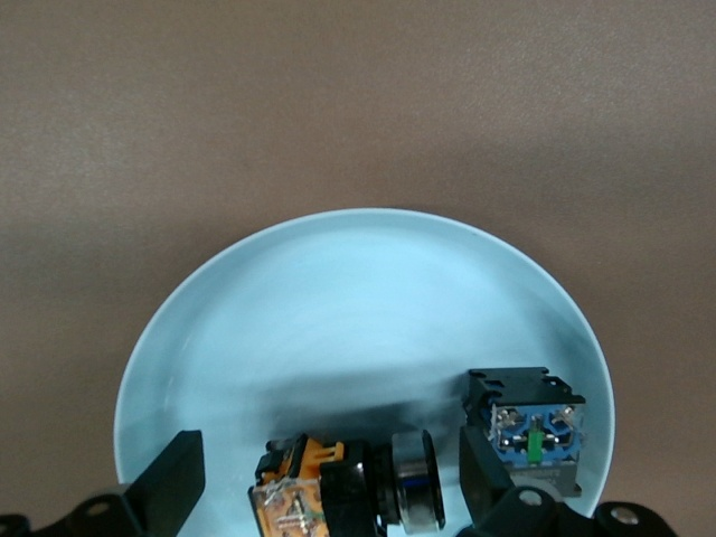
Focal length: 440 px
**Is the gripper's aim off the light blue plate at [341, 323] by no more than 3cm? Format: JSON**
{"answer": false}

